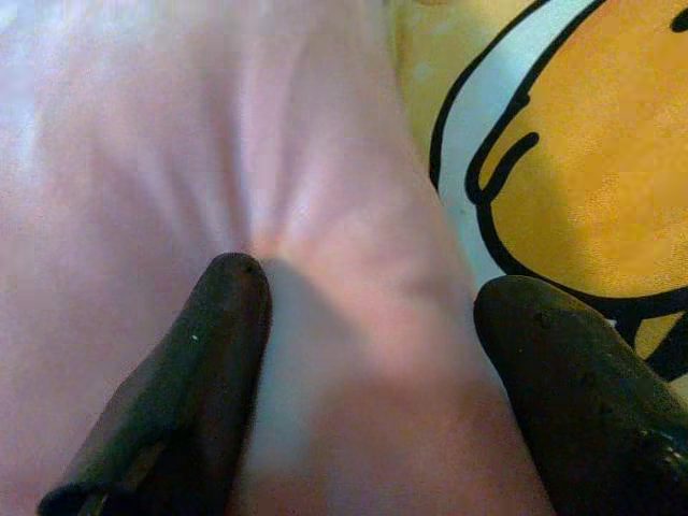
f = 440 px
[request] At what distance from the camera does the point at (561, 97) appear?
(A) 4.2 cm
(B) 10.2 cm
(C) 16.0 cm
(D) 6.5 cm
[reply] C
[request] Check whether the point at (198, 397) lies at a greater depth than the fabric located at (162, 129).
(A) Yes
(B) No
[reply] B
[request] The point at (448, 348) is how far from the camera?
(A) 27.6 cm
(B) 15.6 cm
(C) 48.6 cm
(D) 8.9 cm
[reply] D
